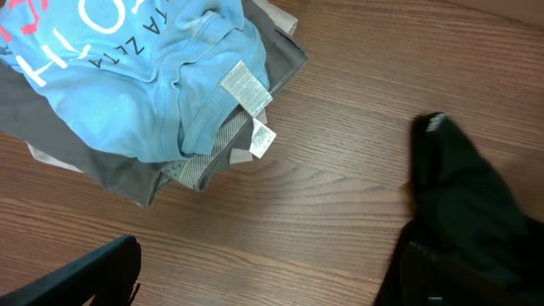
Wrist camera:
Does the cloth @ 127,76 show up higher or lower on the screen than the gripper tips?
higher
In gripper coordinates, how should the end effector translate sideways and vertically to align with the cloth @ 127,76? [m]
left 0.131; up 0.025
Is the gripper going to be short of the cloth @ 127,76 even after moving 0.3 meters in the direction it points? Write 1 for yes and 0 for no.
0
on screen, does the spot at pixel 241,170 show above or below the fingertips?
above
